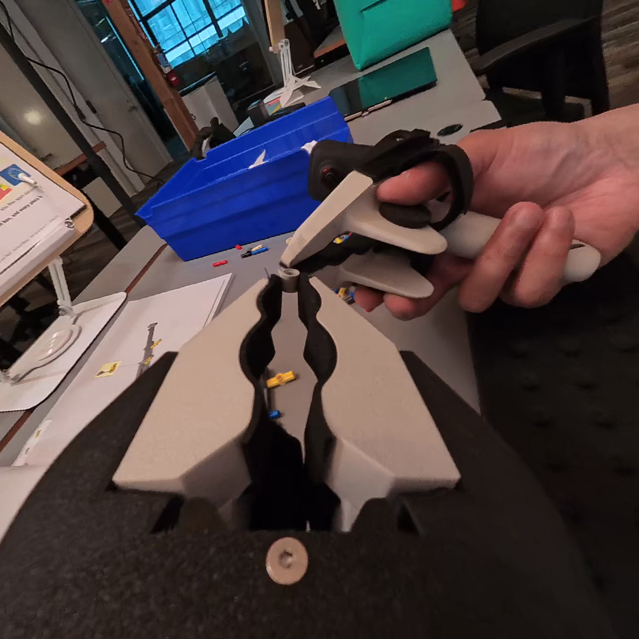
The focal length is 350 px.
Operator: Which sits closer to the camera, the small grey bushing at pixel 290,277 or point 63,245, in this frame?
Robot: small grey bushing at pixel 290,277
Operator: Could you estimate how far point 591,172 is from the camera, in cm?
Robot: 19.4
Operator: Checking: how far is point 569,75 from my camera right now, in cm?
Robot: 89.7
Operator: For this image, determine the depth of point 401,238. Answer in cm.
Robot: 16.2
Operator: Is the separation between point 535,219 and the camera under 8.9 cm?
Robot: no
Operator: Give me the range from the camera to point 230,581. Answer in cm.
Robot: 4.6
